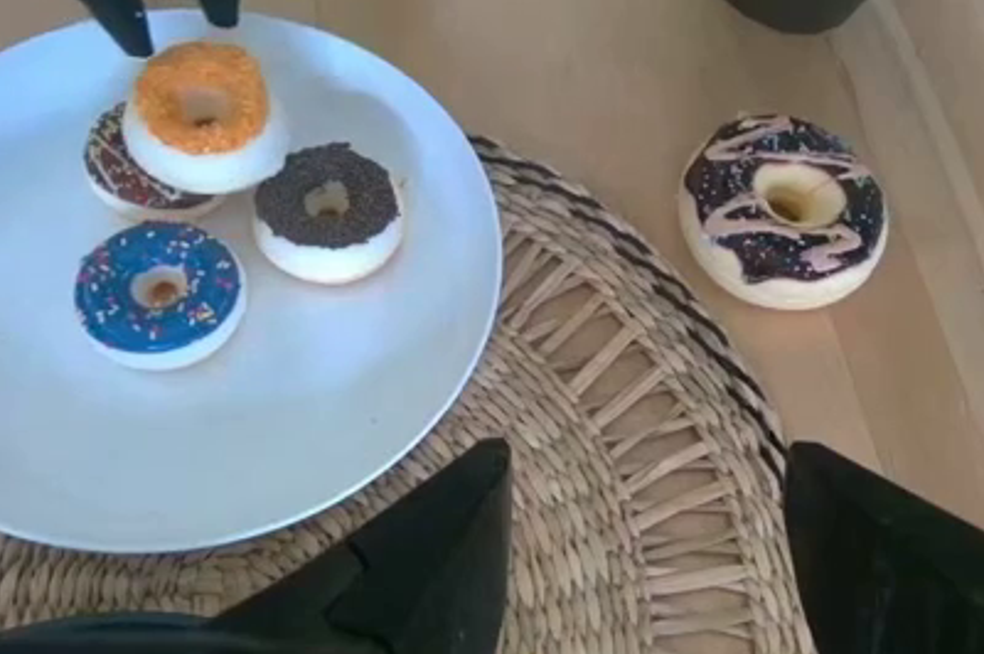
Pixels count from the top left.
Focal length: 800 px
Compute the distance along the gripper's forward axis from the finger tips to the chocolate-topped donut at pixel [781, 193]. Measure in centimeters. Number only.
21.5
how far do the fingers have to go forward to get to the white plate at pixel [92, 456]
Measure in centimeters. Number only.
11.7
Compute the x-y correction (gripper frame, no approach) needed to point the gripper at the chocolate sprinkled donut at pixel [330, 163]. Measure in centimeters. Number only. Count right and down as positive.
-9.6, -2.4
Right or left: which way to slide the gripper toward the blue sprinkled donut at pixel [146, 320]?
left
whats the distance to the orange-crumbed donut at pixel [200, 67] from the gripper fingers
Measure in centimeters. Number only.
21.9
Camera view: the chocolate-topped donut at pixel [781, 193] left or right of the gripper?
right
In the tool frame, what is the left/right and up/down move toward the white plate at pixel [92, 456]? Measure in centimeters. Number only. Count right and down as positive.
-15.7, 5.4
